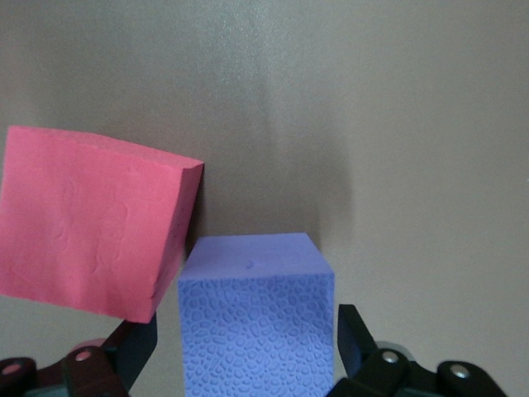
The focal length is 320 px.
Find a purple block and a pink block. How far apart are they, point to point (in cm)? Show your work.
Purple block: pixel (256, 294), depth ≈ 12.4 cm
Pink block: pixel (96, 207), depth ≈ 11.3 cm
Gap in the image plane ≈ 6.6 cm
Depth gap = 12.4 - 11.3 = 1.1 cm
Straight-line distance = sqrt(gap in the image plane^2 + depth gap^2) = sqrt(6.6^2 + 1.1^2) = 6.7 cm
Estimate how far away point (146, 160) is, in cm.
11.2
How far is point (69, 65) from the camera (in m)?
0.161
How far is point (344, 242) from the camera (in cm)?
18.5
